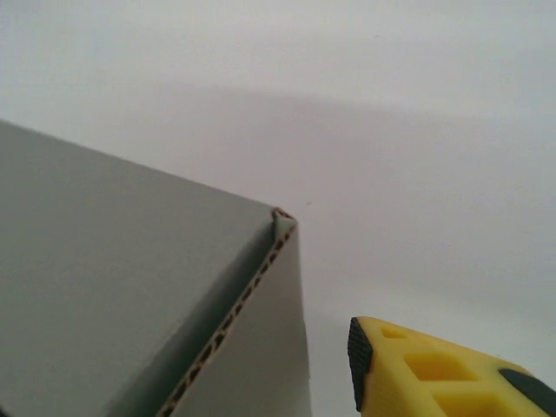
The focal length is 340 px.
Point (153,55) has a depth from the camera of 39.0 cm.
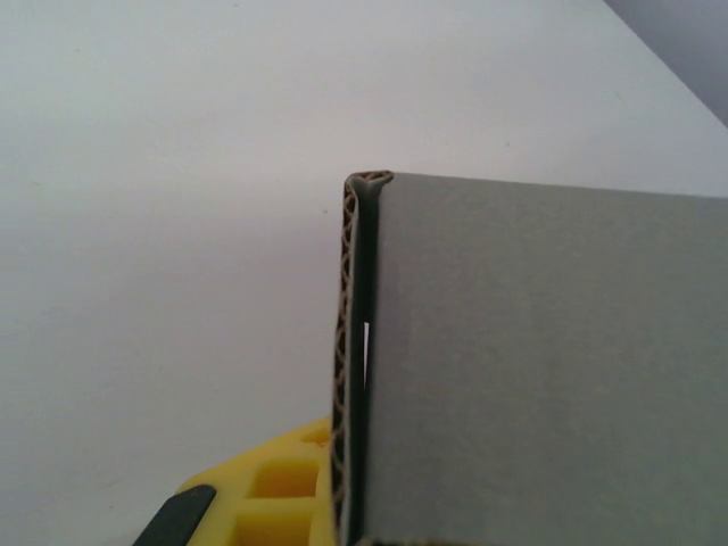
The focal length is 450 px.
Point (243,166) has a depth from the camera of 25.0 cm.
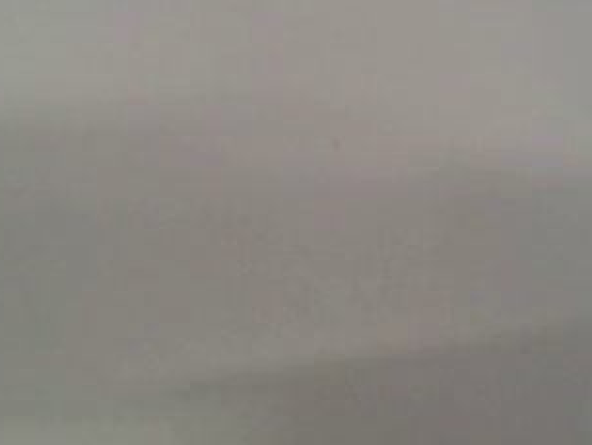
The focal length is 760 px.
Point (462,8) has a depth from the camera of 37.7 cm.
